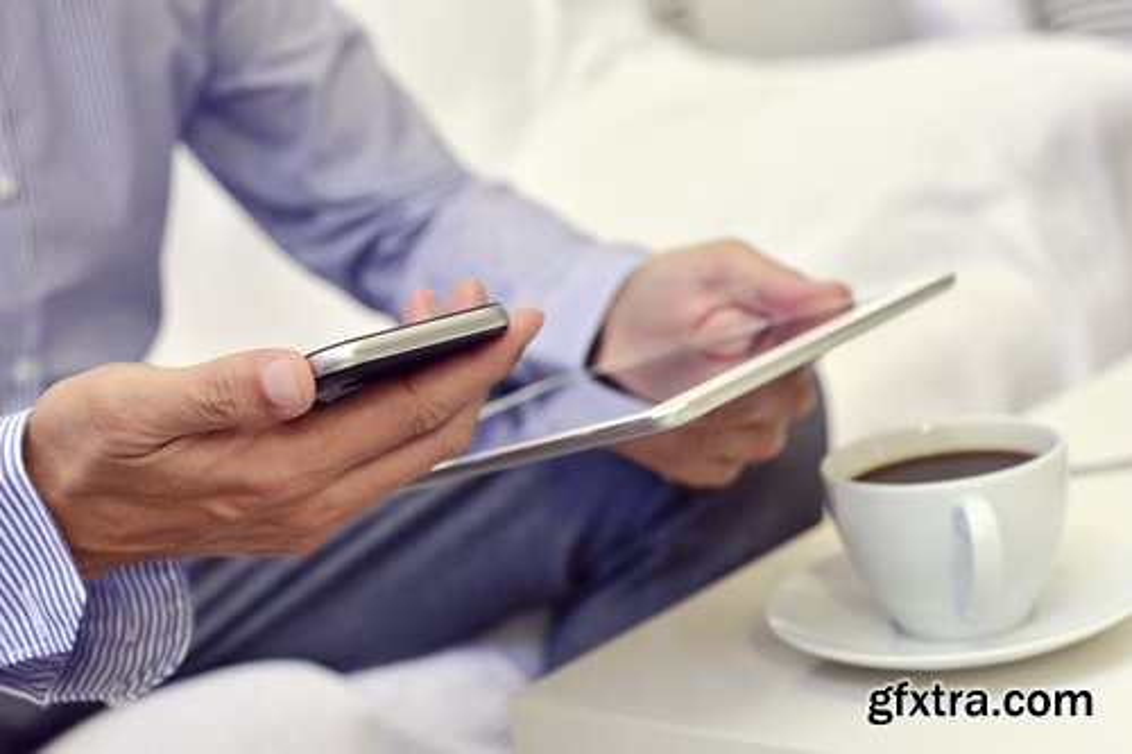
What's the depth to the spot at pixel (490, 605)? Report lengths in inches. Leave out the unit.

54.9

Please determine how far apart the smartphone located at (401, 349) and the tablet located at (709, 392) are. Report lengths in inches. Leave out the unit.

4.8

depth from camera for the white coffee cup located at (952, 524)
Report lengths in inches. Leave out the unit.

45.2

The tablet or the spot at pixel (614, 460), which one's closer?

tablet

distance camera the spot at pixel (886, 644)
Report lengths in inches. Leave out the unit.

46.8

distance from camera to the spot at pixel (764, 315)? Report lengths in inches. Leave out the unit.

53.6

